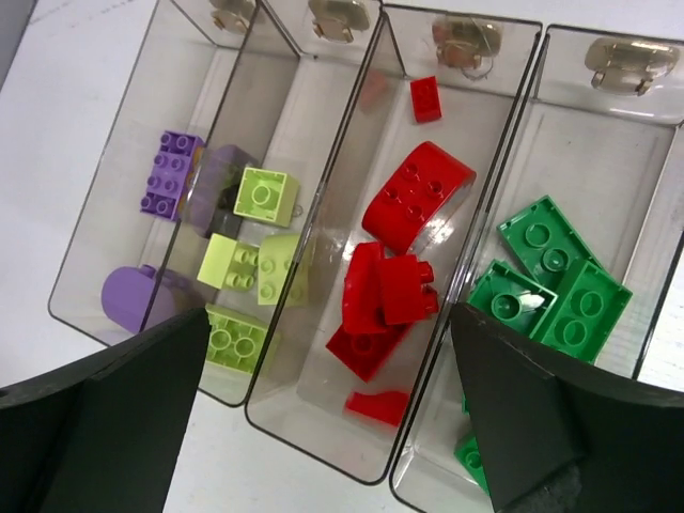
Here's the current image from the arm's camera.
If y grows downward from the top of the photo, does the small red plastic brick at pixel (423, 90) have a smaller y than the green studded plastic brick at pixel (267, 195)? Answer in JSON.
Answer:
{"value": "yes"}
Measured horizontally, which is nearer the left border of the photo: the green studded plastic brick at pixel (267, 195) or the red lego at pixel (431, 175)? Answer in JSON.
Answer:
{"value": "the green studded plastic brick"}
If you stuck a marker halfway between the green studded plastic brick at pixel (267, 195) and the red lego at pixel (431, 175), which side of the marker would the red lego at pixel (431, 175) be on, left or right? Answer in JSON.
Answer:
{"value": "right"}
